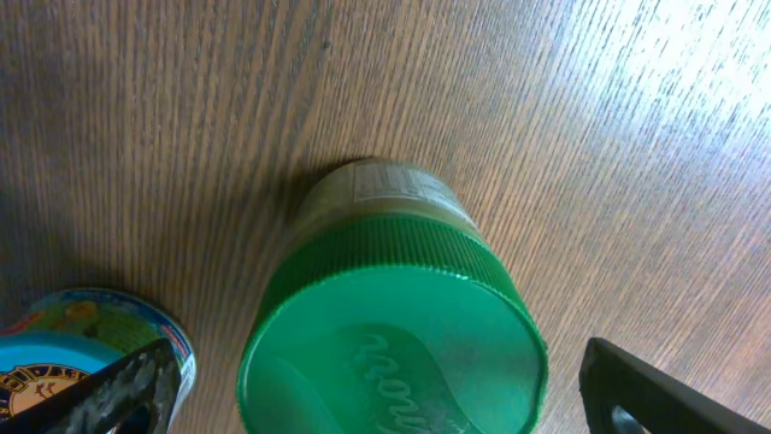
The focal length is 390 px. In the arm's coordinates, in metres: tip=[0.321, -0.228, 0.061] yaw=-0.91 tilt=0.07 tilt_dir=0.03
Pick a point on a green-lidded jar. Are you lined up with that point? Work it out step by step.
Green-lidded jar: at (398, 347)
Going straight down, the gripper lands at: (381, 359)
Error right in the picture: about 0.003 m
Error up in the picture: about 0.015 m
Picture right, in the arm's axes = (cos(yaw), sin(yaw)) = (cos(-0.91), sin(-0.91)) = (0.614, -0.790)
Picture up, in the arm's axes = (-sin(yaw), cos(yaw)) = (0.790, 0.614)
Move = error right * picture right + error up * picture up = 0.003 * (0.614, -0.790) + 0.015 * (0.790, 0.614) = (0.014, 0.007) m
New position = tip + move = (0.321, -0.228) + (0.014, 0.007) = (0.335, -0.221) m
Length of the move = sqrt(0.014^2 + 0.007^2) = 0.016 m
Lined up (within 0.02 m)? 0.016 < 0.02, so yes
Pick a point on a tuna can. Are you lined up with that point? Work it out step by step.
Tuna can: at (87, 324)
Going straight down, the gripper lands at: (381, 359)
Error right in the picture: about -0.107 m
Error up in the picture: about -0.023 m, after correcting for the viewing angle (in raw pixels, the point is above the landing spot)
Picture right, in the arm's axes = (cos(yaw), sin(yaw)) = (cos(-0.91), sin(-0.91)) = (0.614, -0.790)
Picture up, in the arm's axes = (-sin(yaw), cos(yaw)) = (0.790, 0.614)
Move = error right * picture right + error up * picture up = -0.107 * (0.614, -0.790) + (-0.023) * (0.790, 0.614) = (-0.084, 0.070) m
New position = tip + move = (0.321, -0.228) + (-0.084, 0.070) = (0.237, -0.158) m
Length of the move = sqrt((-0.084)^2 + 0.070^2) = 0.109 m
Lined up (within 0.02 m)? 0.109 >= 0.02, so no
